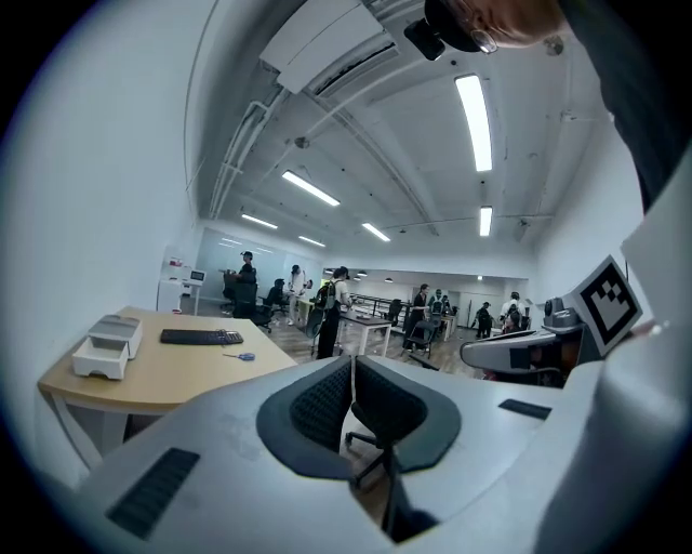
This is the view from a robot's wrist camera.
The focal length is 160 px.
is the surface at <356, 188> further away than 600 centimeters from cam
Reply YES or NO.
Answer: NO
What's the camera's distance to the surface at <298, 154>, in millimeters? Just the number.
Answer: 2665
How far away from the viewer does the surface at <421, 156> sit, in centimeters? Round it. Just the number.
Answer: 211
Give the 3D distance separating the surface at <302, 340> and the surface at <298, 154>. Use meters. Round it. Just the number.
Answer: 3.65
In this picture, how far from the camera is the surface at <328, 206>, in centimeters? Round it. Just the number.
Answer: 467
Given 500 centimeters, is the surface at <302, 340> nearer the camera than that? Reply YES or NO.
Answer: YES
